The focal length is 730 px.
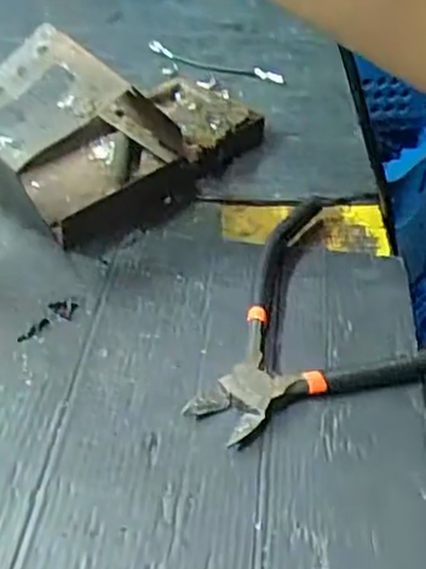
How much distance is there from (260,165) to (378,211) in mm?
76

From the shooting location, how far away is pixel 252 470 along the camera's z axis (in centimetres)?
27.4

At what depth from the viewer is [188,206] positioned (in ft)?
1.35

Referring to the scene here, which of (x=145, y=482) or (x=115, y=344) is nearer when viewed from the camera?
(x=145, y=482)

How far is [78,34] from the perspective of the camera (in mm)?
567

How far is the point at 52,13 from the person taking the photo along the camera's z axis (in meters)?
0.57

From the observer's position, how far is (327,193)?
0.42 m

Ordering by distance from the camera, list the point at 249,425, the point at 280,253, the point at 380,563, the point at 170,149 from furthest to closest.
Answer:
the point at 170,149 > the point at 280,253 > the point at 249,425 > the point at 380,563

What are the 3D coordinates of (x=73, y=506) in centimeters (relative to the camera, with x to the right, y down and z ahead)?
(-5.0, 7.9, 26.0)

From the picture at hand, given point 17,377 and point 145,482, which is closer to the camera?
point 145,482

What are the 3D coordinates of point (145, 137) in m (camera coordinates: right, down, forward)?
(-0.038, -0.083, 0.425)

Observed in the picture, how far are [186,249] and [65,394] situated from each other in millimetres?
110

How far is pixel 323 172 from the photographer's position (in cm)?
43.8

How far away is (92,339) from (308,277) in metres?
0.11

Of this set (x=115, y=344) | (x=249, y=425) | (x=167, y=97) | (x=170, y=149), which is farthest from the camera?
(x=167, y=97)

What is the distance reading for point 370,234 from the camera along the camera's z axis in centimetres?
39.8

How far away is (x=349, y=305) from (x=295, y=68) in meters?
0.23

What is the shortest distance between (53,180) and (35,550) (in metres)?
0.23

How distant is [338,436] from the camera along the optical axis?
0.29 meters

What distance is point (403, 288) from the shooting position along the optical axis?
35.2 cm

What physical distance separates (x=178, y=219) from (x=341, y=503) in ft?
0.63

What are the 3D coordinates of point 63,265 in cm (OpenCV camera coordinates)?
(-7.2, -0.9, 36.4)

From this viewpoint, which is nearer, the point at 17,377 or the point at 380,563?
the point at 380,563
